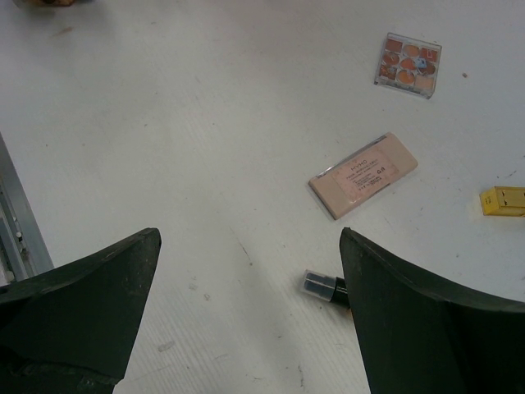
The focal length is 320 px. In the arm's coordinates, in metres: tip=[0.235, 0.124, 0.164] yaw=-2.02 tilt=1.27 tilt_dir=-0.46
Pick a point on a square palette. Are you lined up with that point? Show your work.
Square palette: pixel (408, 61)
Going straight down, the gripper lands at: (248, 282)
Gap right in the picture ≈ 0.179 m
Gap up in the picture ≈ 0.250 m
Picture right, in the arm's axes = (cos(yaw), sin(yaw)) = (cos(-2.02), sin(-2.02)) = (-0.434, -0.901)
Picture up, in the arm's axes = (-sin(yaw), cos(yaw)) = (0.901, -0.434)
Move = gap right * picture right + gap up * picture up = 0.179 * (-0.434, -0.901) + 0.250 * (0.901, -0.434) = (0.148, -0.270) m
Goal = tip + move = (0.235, 0.124) + (0.148, -0.270) = (0.383, -0.146) m
Distance to move = sqrt(0.148^2 + (-0.270)^2) = 0.308 m
Lined up (within 0.02 m)? 0.308 >= 0.02, so no
